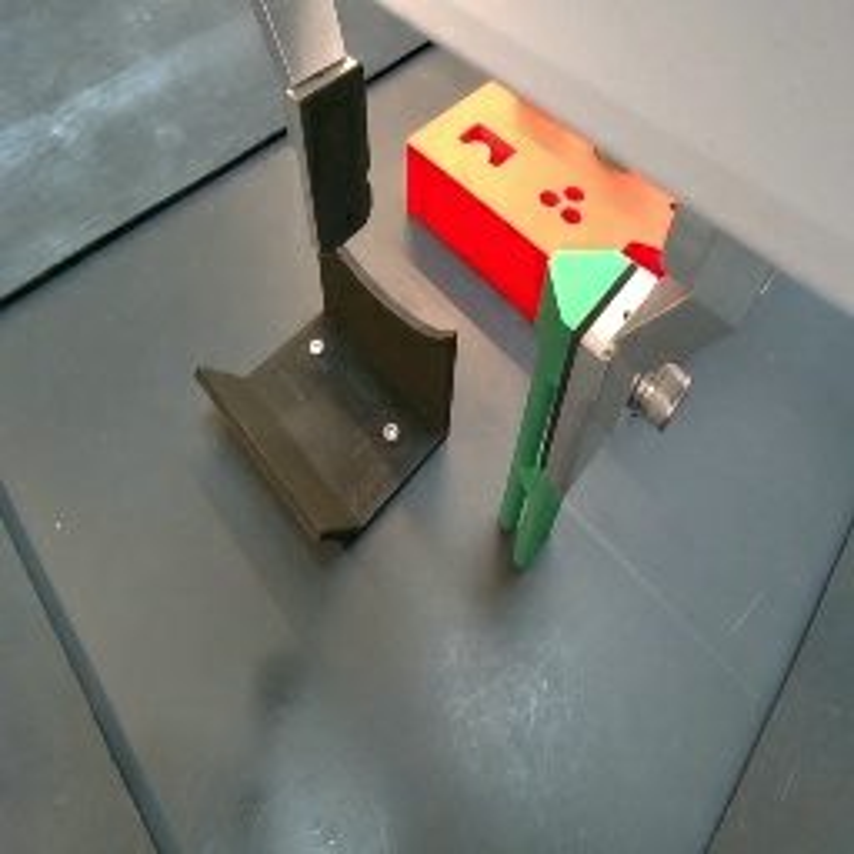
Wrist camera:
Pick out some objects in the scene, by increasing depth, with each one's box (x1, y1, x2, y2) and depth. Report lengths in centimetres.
1. black plastic holder: [197, 250, 457, 544]; 34.4 cm
2. red orange block: [407, 83, 674, 320]; 38.1 cm

